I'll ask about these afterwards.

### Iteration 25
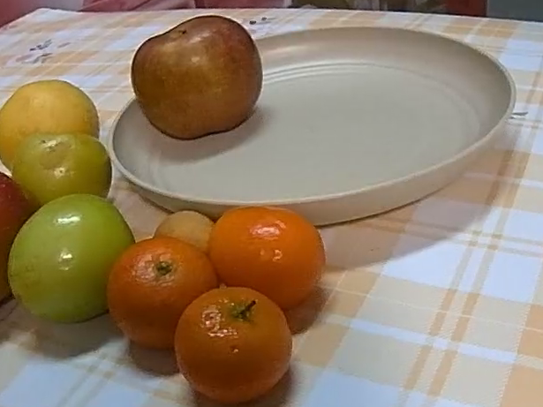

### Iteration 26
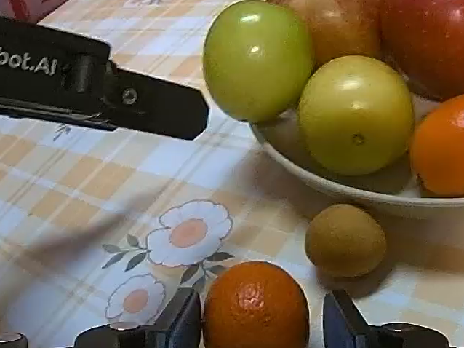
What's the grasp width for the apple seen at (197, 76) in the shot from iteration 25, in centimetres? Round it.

7

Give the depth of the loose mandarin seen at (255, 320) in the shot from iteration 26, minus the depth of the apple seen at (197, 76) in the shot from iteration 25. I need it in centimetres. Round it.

-17

